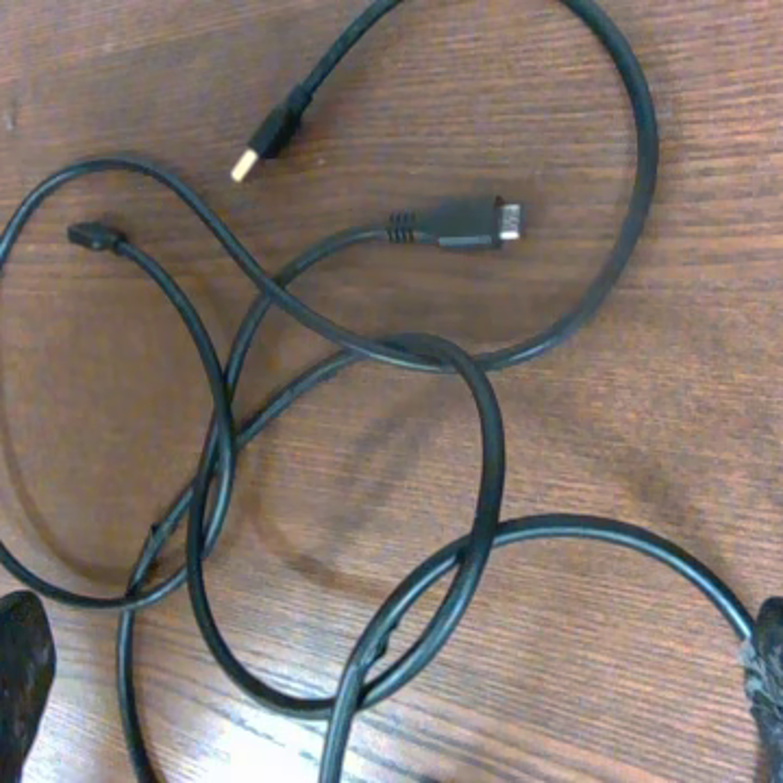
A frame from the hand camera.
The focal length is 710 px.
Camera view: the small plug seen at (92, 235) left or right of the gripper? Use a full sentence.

Relative to the end effector, the small plug seen at (92, 235) falls on the left.

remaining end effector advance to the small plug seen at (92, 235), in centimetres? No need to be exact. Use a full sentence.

For the fingertips to be even with the small plug seen at (92, 235), the arm must advance 22 centimetres.

